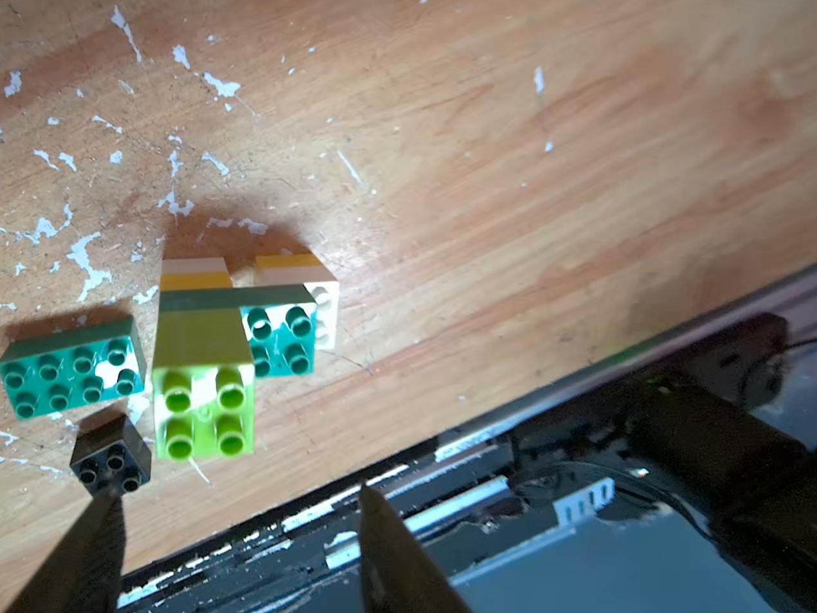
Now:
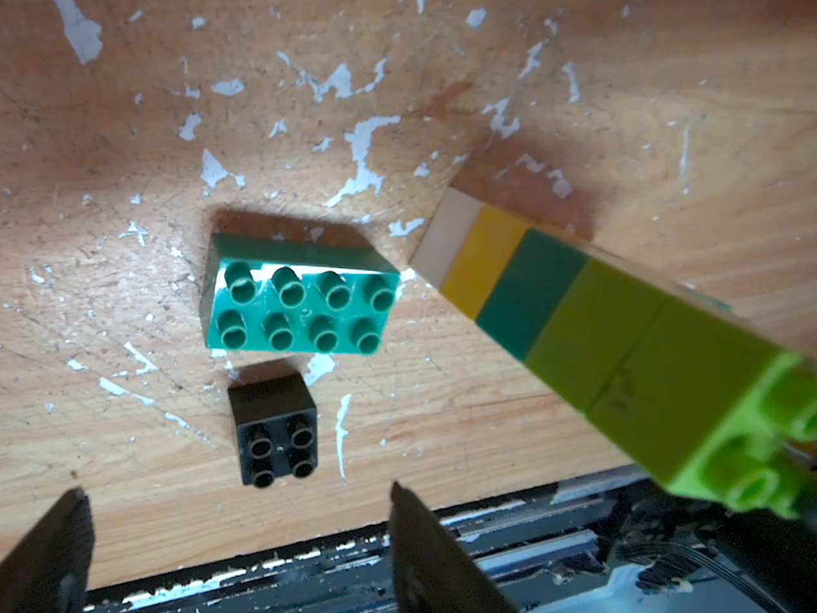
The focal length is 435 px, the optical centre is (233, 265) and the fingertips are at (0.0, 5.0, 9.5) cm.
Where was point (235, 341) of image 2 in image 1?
[27, 413]
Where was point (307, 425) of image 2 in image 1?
[117, 452]
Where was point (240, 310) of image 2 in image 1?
[27, 391]
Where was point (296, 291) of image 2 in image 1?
[48, 371]
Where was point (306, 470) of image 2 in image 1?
[131, 485]
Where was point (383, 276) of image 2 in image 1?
[115, 341]
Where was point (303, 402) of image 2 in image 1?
[122, 435]
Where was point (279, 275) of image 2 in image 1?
[40, 362]
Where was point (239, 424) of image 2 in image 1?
[73, 463]
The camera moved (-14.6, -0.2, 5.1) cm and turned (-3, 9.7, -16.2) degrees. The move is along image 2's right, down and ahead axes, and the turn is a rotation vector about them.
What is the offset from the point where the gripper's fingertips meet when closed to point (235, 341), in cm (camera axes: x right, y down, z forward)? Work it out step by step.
Match in image 1: (27, 413)
Lens distortion: small
With the camera's turn undone = (27, 413) rotated by (3, -9.7, 16.2) degrees = (-102, 323)
Shift in x = -102 - 235 = -337 px
Pixels from centre = -102 - 233 = -335 px
Depth = (focal length * move right - pixels from centre * move ahead) / shift = (435 * (-14.6) - (-335) * 5.1) / (-337) = (-6351 - (-1708.5)) / (-337) = -4642.5 / (-337) = 13.8 cm
Right of the camera = (x - centre x) * depth / focal length = (235 - 233) * 13.8 / 435 = 0.1 cm
Down from the camera = (y - centre y) * depth / focal length = (341 - 265) * 13.8 / 435 = 2.4 cm
From the fingertips = (right, down, depth) - fingertips = (0.1, 2.4, 13.8) - (0.0, 5.0, 9.5) = (0.1, -2.6, 4.3) cm
Between the fingers? no
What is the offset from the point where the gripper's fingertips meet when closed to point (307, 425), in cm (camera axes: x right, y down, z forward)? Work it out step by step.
Match in image 1: (117, 452)
Lens distortion: small
With the camera's turn undone = (117, 452) rotated by (3, -9.7, 16.2) degrees = (-11, 386)
Shift in x = -11 - 307 = -318 px
Pixels from centre = -11 - 233 = -244 px
Depth = (focal length * move right - pixels from centre * move ahead) / shift = (435 * (-14.6) - (-244) * 5.1) / (-318) = (-6351 - (-1244.4)) / (-318) = -5106.6 / (-318) = 16.1 cm
Right of the camera ~ 2.7 cm
Down from the camera ~ 5.5 cm
From the fingertips = (right, down, depth) - fingertips = (2.7, 5.5, 16.1) - (0.0, 5.0, 9.5) = (2.7, 0.5, 6.6) cm
Between the fingers? no
